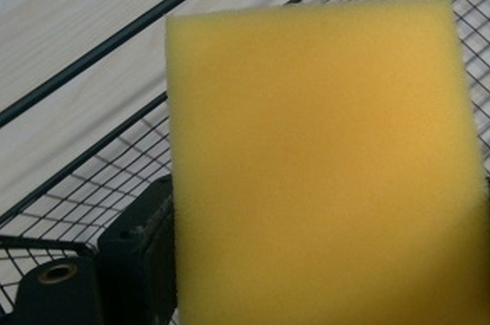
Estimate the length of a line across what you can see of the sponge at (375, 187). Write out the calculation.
Real size ~ 6.7 cm
Edges: (175, 198), (484, 182)
Apparent size = sqrt((484 - 175)**2 + (198 - 182)**2) = 309 px
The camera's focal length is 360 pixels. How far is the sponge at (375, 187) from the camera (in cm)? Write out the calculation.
Distance = focal length * real size / apparent size = 360 * 6.7 / 309 = 7.8 cm
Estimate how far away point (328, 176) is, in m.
0.077
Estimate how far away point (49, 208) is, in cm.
22.7
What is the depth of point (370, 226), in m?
0.076
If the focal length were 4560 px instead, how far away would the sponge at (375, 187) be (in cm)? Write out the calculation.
Distance = focal length * real size / apparent size = 4560 * 6.7 / 309 = 98.9 cm
